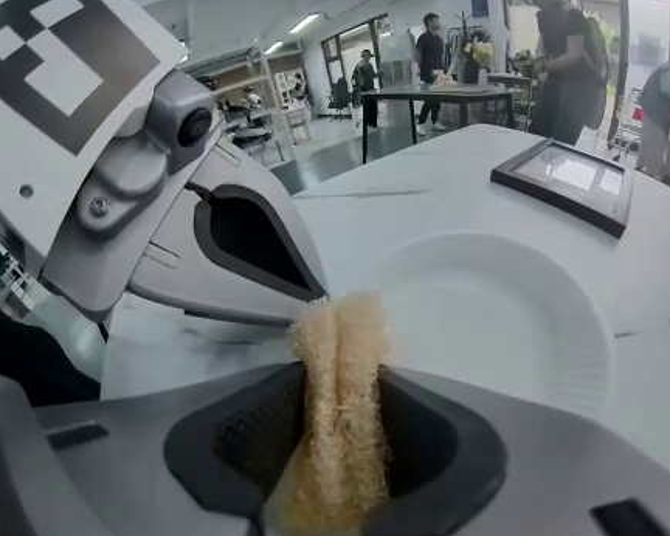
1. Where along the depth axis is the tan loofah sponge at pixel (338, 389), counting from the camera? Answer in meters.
~0.092 m
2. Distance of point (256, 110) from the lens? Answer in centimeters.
~262.9 cm
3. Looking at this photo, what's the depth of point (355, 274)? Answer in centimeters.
~17.9 cm
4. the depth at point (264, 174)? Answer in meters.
~0.130 m
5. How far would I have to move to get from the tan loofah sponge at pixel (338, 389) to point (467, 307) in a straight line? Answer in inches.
~3.8 in
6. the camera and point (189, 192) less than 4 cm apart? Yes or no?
no
